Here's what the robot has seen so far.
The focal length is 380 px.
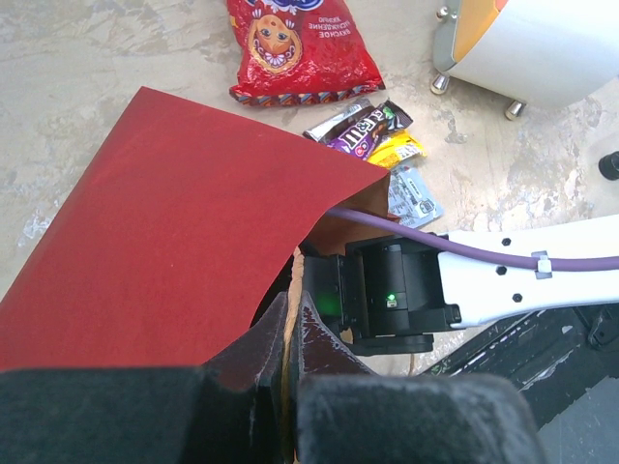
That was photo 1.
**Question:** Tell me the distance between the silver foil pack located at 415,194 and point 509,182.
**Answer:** approx 15.5 centimeters

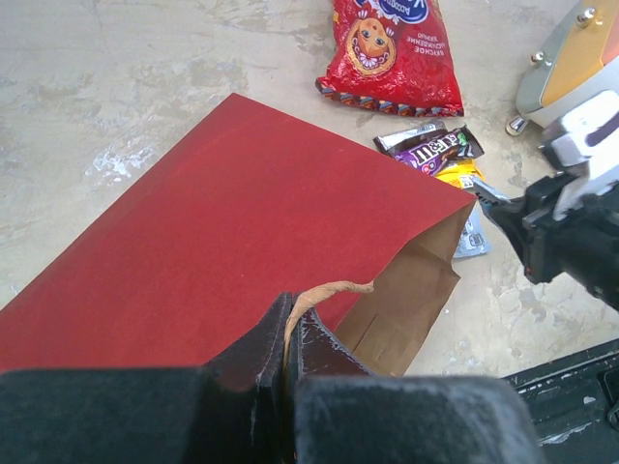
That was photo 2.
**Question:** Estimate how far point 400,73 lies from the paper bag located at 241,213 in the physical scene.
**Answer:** roughly 33.1 centimeters

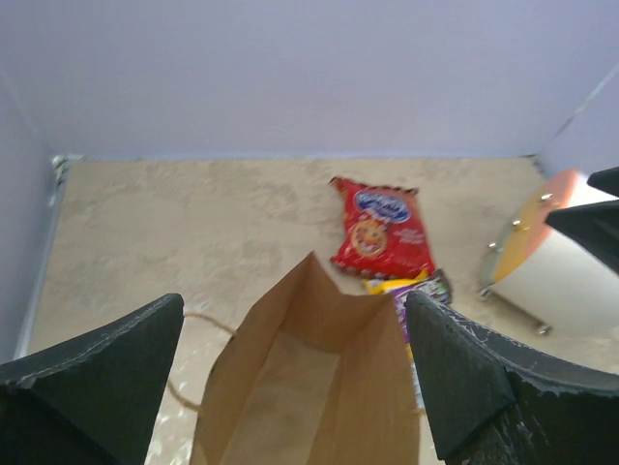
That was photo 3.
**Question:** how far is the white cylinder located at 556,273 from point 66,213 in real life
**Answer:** Close to 83.0 centimeters.

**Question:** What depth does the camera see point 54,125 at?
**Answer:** I'd say 69.0 centimeters.

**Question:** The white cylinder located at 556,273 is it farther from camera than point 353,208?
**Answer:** No

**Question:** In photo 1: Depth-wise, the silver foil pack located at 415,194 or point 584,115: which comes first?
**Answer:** Pretty sure it's the silver foil pack located at 415,194.

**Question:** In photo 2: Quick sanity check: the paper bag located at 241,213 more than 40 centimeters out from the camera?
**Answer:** No

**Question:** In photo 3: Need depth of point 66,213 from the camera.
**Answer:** Estimated at 68.1 centimeters.

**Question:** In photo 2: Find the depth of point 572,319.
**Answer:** Close to 50.9 centimeters.

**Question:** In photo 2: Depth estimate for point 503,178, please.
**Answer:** Around 53.9 centimeters.

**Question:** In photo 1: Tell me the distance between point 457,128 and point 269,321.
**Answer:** 53.0 centimeters or so.

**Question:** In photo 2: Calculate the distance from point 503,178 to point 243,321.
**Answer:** Close to 47.7 centimeters.

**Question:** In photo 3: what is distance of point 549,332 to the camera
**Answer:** Looks like 69.4 centimeters.

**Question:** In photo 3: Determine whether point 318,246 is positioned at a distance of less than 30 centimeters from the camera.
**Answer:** No

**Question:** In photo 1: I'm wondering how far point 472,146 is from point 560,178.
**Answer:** Roughly 14.8 centimeters.

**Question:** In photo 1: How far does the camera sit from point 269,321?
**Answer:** The camera is 10.8 centimeters from point 269,321.

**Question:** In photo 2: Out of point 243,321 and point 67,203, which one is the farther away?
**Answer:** Point 67,203.

